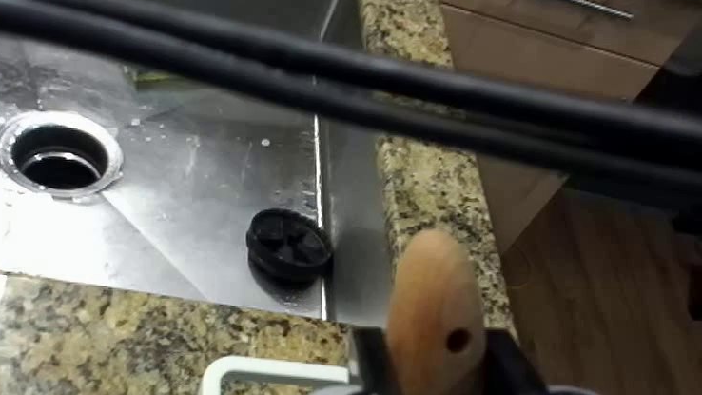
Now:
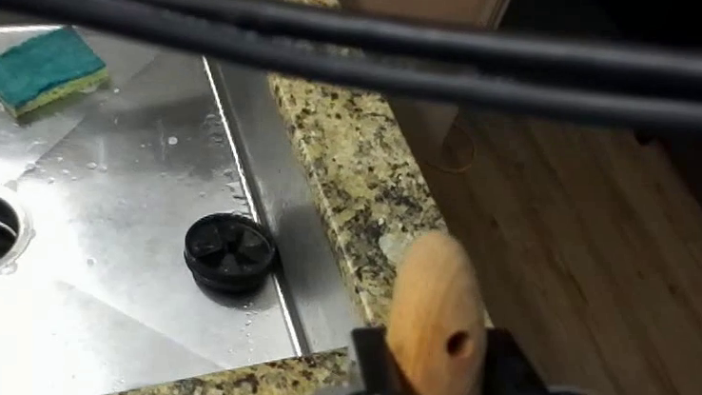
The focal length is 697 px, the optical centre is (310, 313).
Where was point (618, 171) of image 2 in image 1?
[664, 335]
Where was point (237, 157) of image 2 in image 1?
[318, 173]
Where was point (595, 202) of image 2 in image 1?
[635, 356]
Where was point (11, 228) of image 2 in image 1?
[98, 171]
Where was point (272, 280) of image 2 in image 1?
[319, 283]
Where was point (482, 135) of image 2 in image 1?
[541, 263]
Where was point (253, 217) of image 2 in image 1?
[318, 225]
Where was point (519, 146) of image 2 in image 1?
[574, 283]
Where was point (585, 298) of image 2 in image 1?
out of view
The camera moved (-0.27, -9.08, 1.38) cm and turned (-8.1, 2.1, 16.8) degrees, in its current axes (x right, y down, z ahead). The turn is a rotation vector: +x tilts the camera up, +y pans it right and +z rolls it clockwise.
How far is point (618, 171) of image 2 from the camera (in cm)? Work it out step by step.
In image 1: (664, 335)
Lens distortion: small
Without the rotation = (664, 335) rotated by (8.1, -2.1, -16.8) degrees = (615, 138)
Parallax in y = 138 - 171 = -33 px
Pixels from centre = 138 - 313 = -175 px
Depth = (focal length * move down - pixels from centre * move ahead) / parallax = (697 * (-9.08) - (-175) * 1.38) / (-33) = (-6328.76 - (-241.5)) / (-33) = -6087.26 / (-33) = 184.5 cm
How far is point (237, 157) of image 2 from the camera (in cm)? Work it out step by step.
In image 1: (318, 173)
Lens distortion: small
Without the rotation = (318, 173) rotated by (8.1, -2.1, -16.8) degrees = (235, 76)
Parallax in y = 76 - 157 = -81 px
Pixels from centre = 76 - 313 = -237 px
Depth = (focal length * move down - pixels from centre * move ahead) / parallax = (697 * (-9.08) - (-237) * 1.38) / (-81) = (-6328.76 - (-327.06)) / (-81) = -6001.7 / (-81) = 74.1 cm
